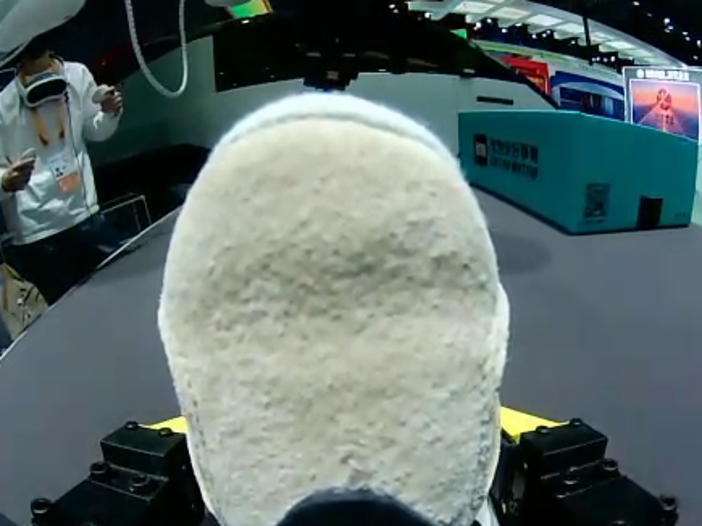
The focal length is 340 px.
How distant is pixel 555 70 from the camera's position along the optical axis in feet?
10.780

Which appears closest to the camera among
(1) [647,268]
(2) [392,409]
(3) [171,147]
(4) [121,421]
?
(2) [392,409]

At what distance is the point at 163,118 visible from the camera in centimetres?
218.7

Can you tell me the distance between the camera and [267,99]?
2253 millimetres

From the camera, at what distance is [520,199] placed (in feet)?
1.435

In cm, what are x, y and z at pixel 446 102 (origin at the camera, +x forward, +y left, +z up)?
(235.3, -71.9, 123.9)

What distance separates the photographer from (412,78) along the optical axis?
2.277 metres

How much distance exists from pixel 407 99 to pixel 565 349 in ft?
8.289

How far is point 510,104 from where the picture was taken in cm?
237.9

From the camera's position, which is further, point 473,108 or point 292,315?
point 473,108

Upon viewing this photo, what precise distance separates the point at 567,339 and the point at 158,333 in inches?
11.14

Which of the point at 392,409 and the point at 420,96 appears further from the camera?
the point at 420,96

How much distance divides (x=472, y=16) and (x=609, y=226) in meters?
4.555

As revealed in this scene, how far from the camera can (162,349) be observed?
208 millimetres

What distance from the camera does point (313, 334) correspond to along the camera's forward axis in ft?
0.177

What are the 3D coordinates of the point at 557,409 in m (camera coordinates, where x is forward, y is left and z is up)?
(0.128, -0.097, -0.067)

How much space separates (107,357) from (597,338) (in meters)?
0.337

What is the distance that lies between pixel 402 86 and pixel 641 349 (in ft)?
8.376

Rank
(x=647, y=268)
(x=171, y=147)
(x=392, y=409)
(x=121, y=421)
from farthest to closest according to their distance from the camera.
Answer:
(x=171, y=147), (x=647, y=268), (x=121, y=421), (x=392, y=409)

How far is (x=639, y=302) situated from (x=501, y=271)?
12.4cm

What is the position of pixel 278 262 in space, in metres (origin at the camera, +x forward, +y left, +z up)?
(0.054, 0.012, 0.000)

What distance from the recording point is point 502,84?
2321 mm

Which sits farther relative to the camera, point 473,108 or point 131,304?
point 473,108
